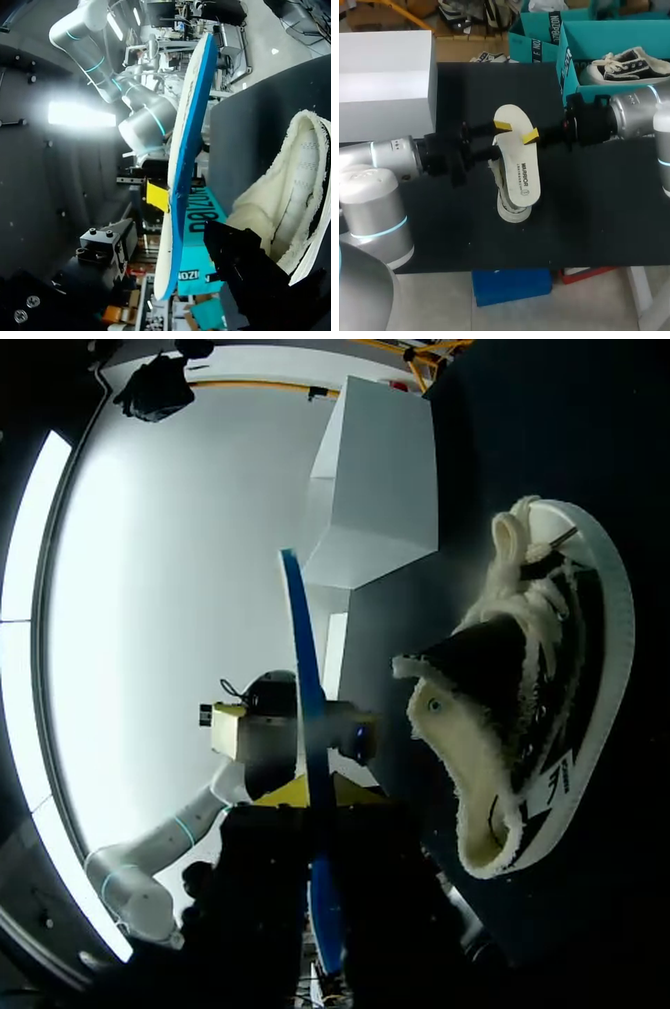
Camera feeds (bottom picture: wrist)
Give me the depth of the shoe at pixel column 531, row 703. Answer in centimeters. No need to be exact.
Close to 10 cm.
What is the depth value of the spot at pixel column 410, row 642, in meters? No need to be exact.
It's about 0.40 m away.
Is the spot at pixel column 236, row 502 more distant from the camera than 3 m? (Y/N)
N
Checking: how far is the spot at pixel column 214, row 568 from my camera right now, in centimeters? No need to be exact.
It's 141 cm away.
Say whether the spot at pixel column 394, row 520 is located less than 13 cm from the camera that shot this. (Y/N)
N
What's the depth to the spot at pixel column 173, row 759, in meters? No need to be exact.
I'd say 1.49 m.
